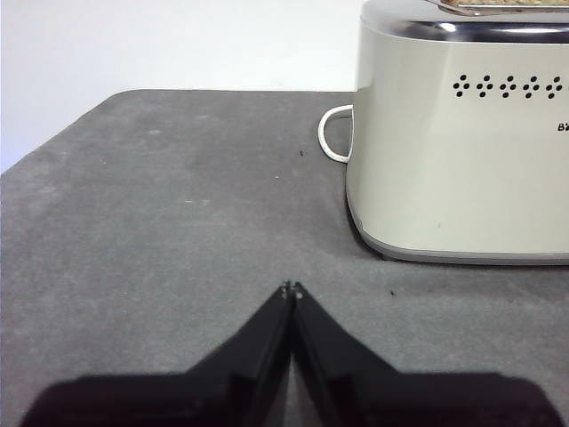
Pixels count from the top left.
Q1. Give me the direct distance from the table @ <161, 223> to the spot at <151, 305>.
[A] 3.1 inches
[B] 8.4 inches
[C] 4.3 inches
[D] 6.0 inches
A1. C

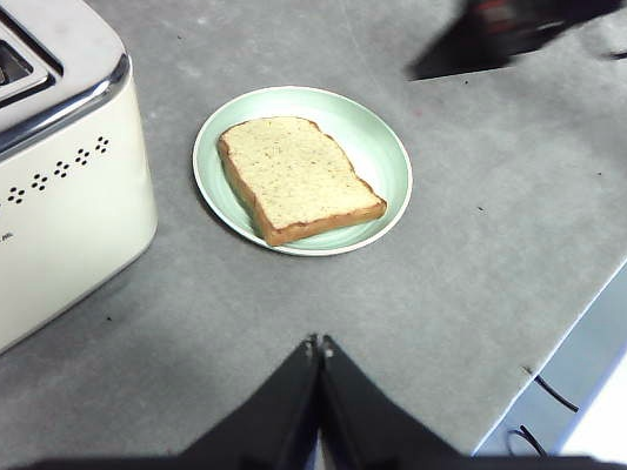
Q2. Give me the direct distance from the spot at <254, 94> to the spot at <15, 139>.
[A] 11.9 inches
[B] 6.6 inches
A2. A

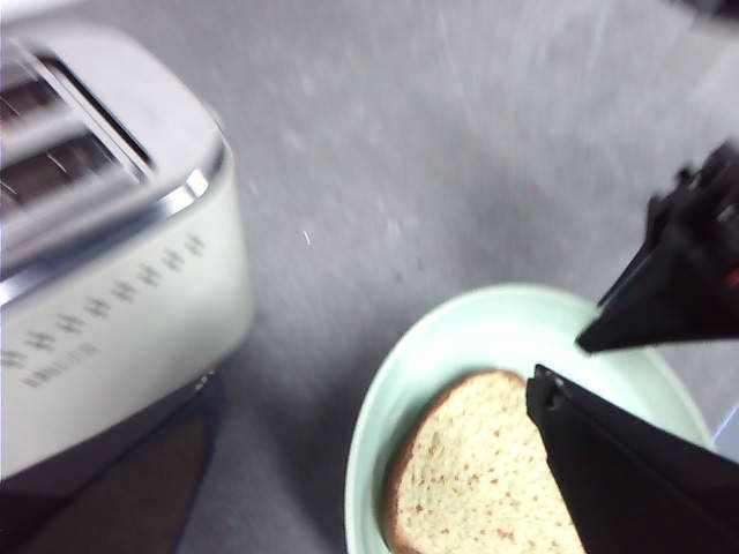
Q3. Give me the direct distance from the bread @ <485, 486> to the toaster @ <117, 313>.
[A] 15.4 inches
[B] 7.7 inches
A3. B

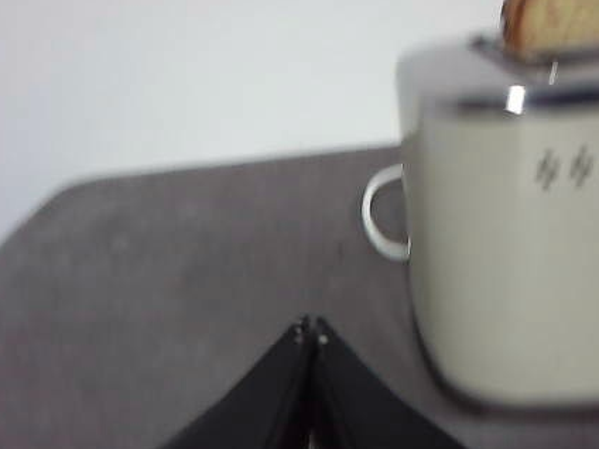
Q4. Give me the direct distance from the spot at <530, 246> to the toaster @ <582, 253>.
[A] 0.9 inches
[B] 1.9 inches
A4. A

